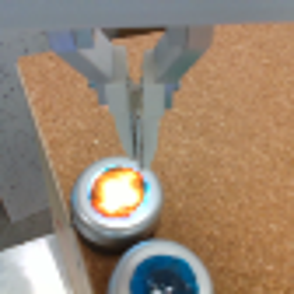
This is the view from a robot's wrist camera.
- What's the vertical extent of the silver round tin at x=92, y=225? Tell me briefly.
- Its top is 1.6 inches up.
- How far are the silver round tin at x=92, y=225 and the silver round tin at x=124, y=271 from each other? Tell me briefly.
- Estimated: 1.6 inches.
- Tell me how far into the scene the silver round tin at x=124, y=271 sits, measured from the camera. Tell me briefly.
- The camera is 9.3 inches from the silver round tin at x=124, y=271.
